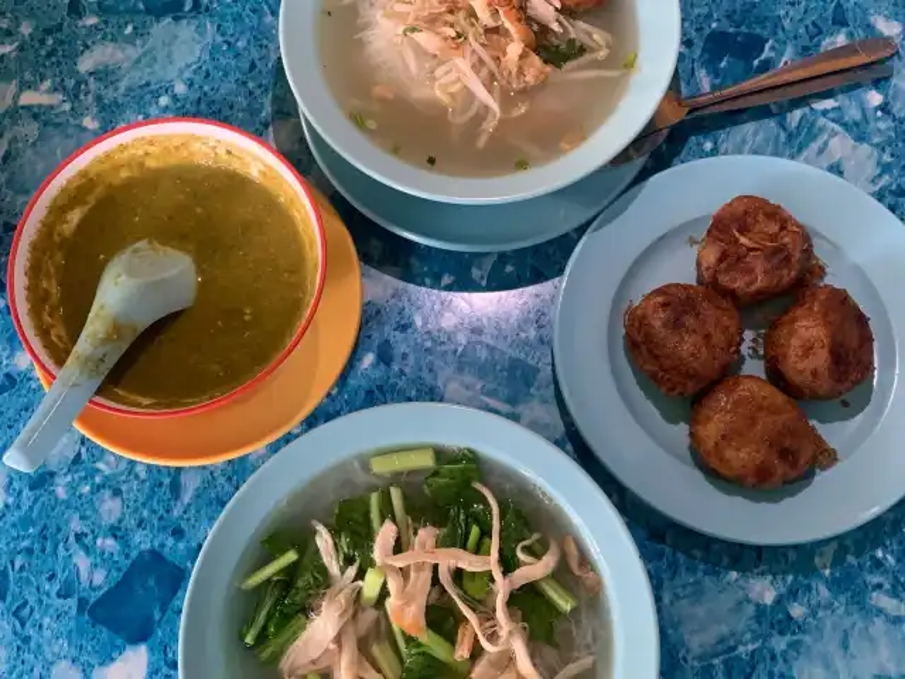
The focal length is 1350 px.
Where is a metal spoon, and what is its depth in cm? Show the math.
Location: (771, 89)
Edge pixels: (612, 160), (895, 47)
Size in the image = sqrt((895 - 612)^2 + (160 - 47)^2) = 305 px
True size: about 15.1 cm
Depth = focal length * true size / size in the image = 1350 * 15.1 / 305 = 66.8 cm
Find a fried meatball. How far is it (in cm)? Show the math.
Location: (755, 434)
Edge pixels: (693, 409), (827, 464)
Size in the image = sqrt((827 - 693)^2 + (464 - 409)^2) = 145 px
True size: about 6.7 cm
Depth = focal length * true size / size in the image = 1350 * 6.7 / 145 = 62.4 cm
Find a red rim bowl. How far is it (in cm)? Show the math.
Location: (92, 154)
Edge pixels: (7, 293), (307, 186)
Size in the image = sqrt((307 - 7)^2 + (293 - 186)^2) = 319 px
True size: about 14.3 cm
Depth = focal length * true size / size in the image = 1350 * 14.3 / 319 = 60.5 cm
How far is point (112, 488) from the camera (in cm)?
66.1
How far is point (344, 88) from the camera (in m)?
0.660
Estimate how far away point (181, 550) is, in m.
0.653
